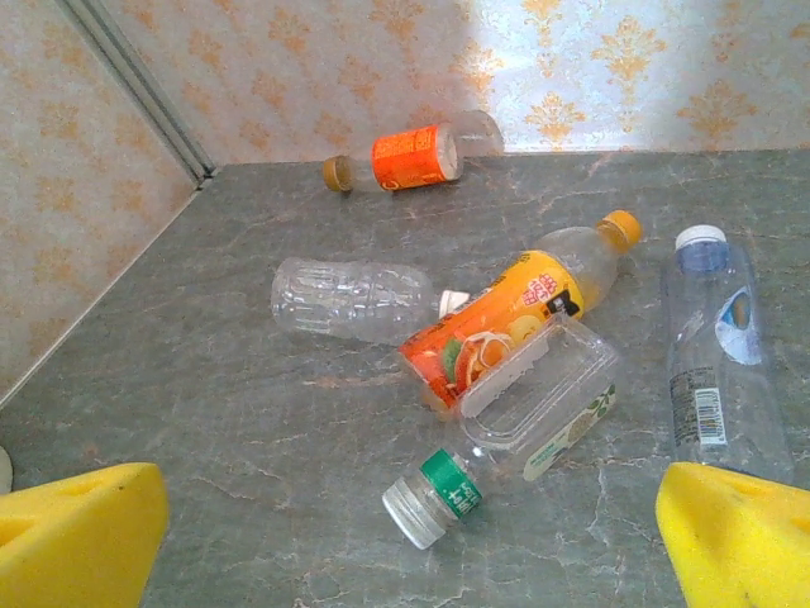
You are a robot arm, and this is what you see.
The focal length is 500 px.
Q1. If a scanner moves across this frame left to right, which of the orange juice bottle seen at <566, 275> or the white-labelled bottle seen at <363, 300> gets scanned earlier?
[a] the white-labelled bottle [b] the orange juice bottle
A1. a

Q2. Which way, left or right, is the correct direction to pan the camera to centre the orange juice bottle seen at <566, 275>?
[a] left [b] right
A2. b

